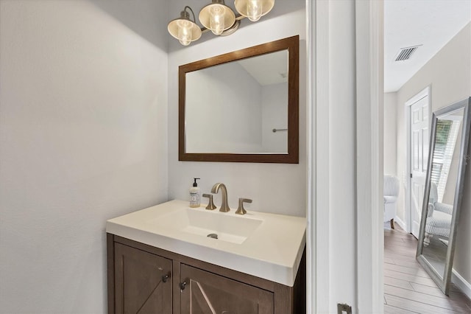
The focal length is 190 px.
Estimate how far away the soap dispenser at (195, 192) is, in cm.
126.4
